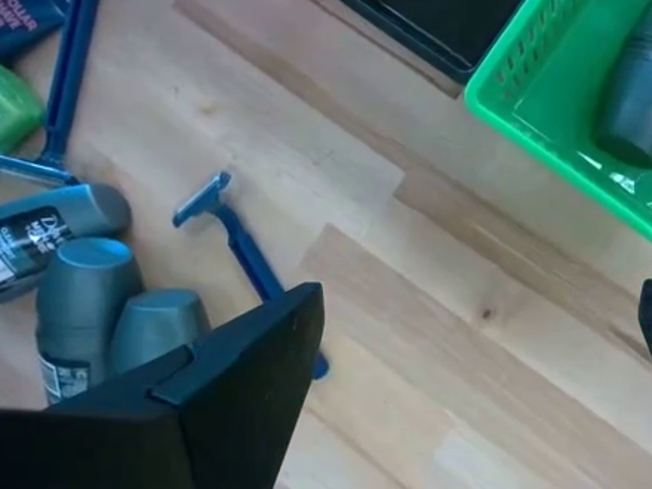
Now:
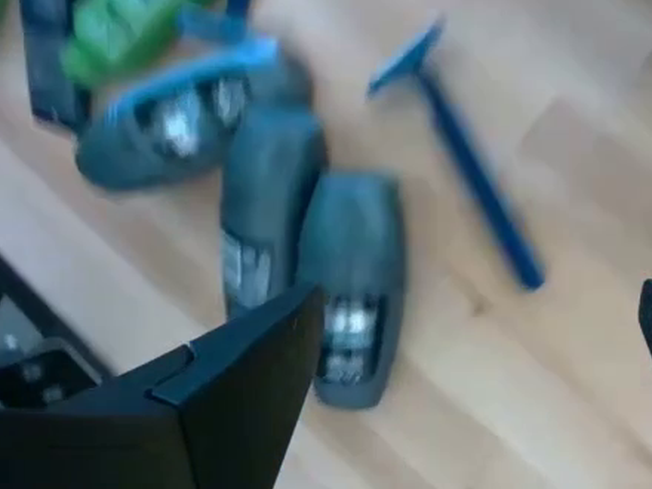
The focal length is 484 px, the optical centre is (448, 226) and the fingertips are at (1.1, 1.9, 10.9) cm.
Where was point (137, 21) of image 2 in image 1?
out of view
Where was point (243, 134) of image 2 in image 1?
[55, 267]
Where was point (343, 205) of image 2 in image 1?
[149, 322]
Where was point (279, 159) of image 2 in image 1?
[89, 288]
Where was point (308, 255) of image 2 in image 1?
[120, 367]
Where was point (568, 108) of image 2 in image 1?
[337, 232]
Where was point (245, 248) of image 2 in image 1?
[59, 368]
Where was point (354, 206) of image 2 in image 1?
[156, 325]
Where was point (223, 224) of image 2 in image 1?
[38, 348]
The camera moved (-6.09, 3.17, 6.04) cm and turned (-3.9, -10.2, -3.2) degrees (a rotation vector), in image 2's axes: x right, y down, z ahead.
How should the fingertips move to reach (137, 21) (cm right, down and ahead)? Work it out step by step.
Same point in image 1: out of view, so can't triangulate
Estimated depth ≈ 22.4 cm
Right of the camera ≈ -14.6 cm
Down from the camera ≈ -9.6 cm
From the fingertips = (right, down, depth) - fingertips = (-14.6, -9.6, 22.4) - (1.1, 1.9, 10.9) = (-15.7, -11.5, 11.5) cm
Would the fingertips close on that exact spot? no
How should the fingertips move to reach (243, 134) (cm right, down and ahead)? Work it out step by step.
Same point in image 1: (55, 267)
Lens distortion: small
Corrected for the turn = (55, 267) rotated by (3.9, 10.2, 3.2) degrees = (181, 214)
Parallax in y = 214 - 134 = 80 px
Pixels from centre = 214 - 226 = -12 px
Depth = (focal length · move down - pixels from centre · move ahead) / parallax = (484 · 3.17 - (-12) · 6.04) / 80 = (1534.28 - (-72.48)) / 80 = 1606.76 / 80 = 20.1 cm
Right of the camera = (x - centre x) · depth / focal length = (243 - 448) · 20.1 / 484 = -8.5 cm
Down from the camera = (y - centre y) · depth / focal length = (134 - 226) · 20.1 / 484 = -3.8 cm
From the fingertips = (right, down, depth) - fingertips = (-8.5, -3.8, 20.1) - (1.1, 1.9, 10.9) = (-9.6, -5.7, 9.2) cm
Would the fingertips close on that exact spot? no
